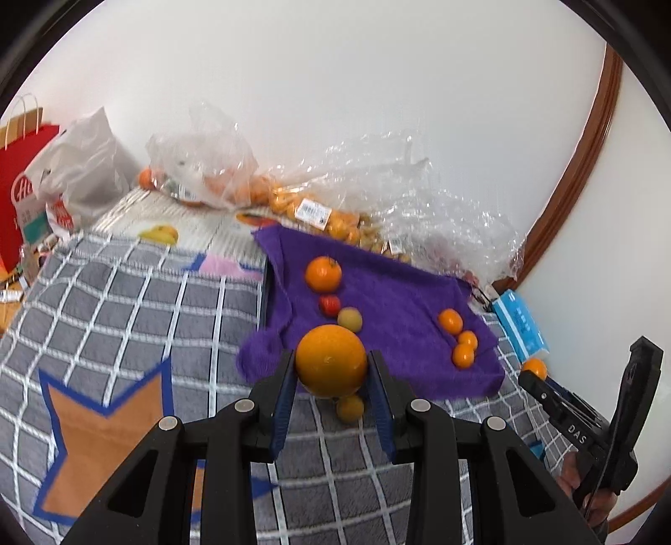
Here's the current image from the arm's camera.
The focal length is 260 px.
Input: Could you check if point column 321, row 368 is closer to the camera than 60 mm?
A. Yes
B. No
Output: B. No
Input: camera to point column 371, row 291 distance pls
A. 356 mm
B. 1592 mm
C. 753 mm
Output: A. 356 mm
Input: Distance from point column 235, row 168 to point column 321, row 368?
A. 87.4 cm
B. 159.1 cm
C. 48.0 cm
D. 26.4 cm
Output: D. 26.4 cm
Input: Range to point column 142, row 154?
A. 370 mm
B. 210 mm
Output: A. 370 mm
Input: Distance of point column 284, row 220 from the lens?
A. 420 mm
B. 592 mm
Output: A. 420 mm
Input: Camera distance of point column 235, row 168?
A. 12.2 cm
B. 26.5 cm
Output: B. 26.5 cm
